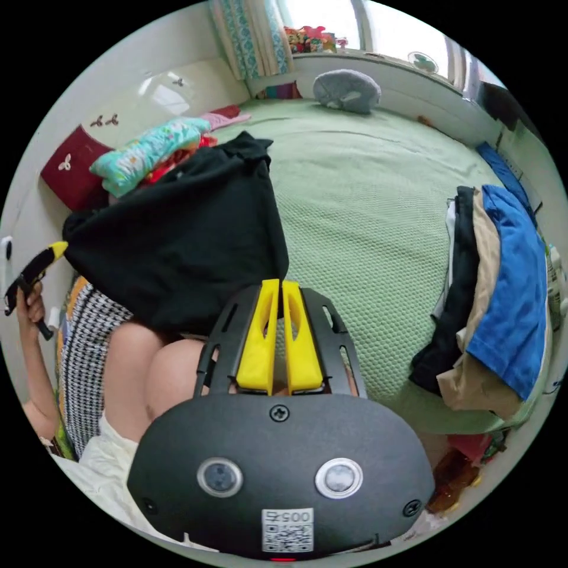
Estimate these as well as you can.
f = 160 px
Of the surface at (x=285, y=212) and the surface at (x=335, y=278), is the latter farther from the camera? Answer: No.
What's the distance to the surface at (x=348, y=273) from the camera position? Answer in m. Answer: 0.208 m.
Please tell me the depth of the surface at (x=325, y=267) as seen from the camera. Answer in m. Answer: 0.217 m.
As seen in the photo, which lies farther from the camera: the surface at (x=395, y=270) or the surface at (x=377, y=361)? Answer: The surface at (x=395, y=270).
